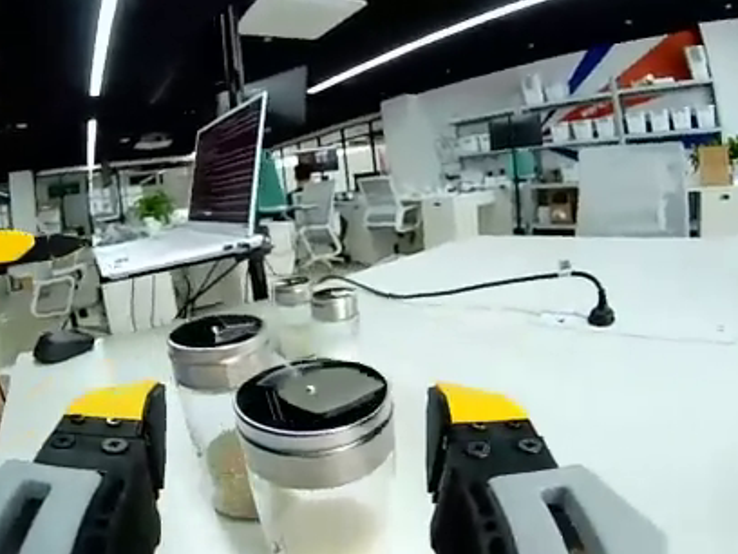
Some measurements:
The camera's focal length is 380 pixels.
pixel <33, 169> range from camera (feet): 12
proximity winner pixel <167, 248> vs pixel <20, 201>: pixel <167, 248>
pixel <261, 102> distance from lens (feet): 2
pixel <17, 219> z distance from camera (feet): 12
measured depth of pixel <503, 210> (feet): 13
